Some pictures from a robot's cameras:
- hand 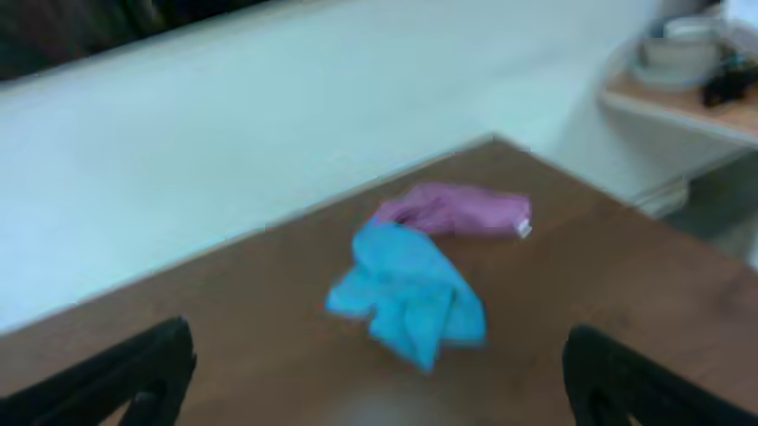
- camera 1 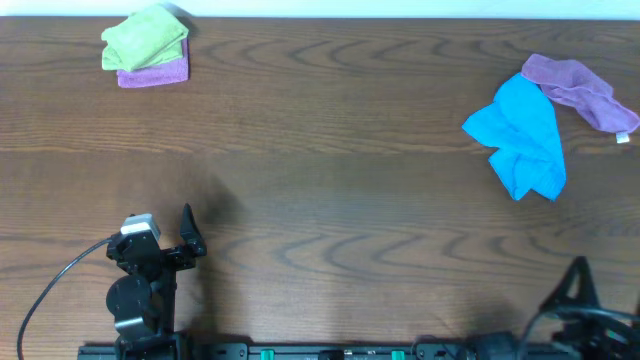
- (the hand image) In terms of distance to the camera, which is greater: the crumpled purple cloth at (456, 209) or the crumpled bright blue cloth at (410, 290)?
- The crumpled purple cloth, by depth.
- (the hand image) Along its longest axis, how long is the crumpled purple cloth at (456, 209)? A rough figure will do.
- Approximately 25 cm.
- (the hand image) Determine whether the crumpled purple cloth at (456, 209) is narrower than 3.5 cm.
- nope
